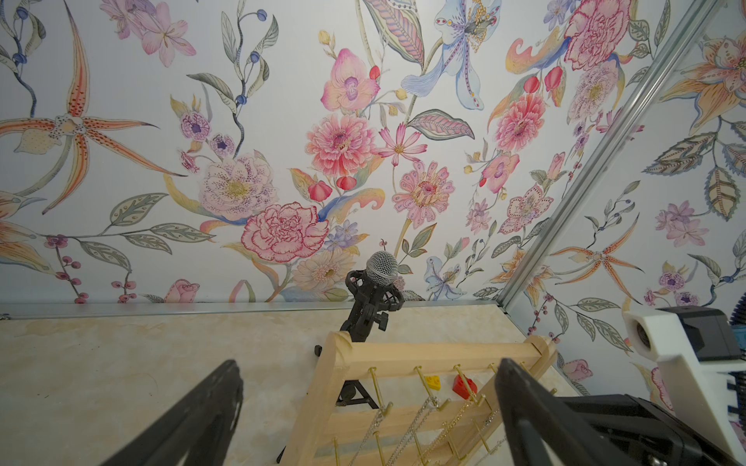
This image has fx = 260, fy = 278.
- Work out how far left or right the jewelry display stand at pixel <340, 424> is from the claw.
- 2.5 cm left
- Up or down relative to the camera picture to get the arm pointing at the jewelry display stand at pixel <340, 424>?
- down
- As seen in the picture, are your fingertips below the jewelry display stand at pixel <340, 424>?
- no
